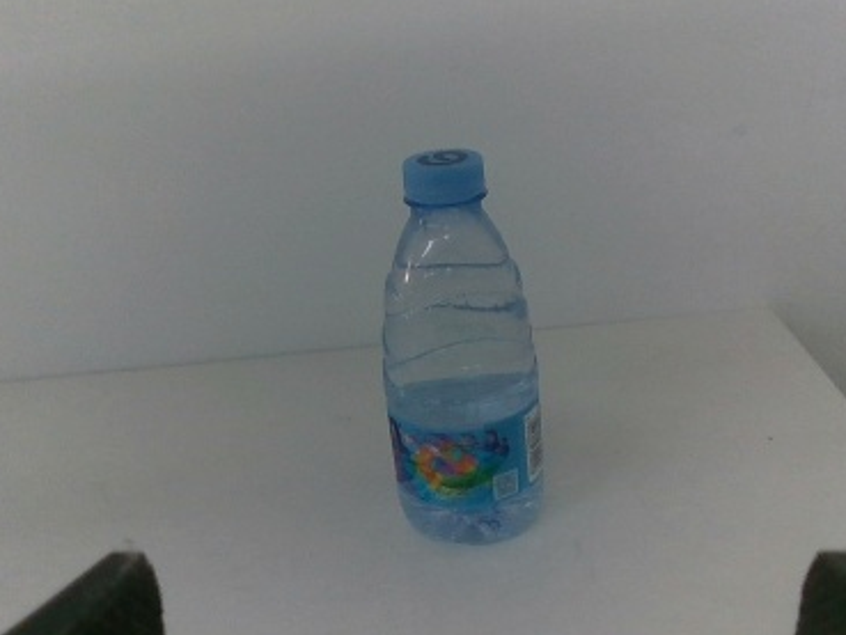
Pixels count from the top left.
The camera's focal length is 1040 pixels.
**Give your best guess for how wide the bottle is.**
6.1 cm

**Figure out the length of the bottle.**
16.4 cm

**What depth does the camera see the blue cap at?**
39.3 cm

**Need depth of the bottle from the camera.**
40.6 cm

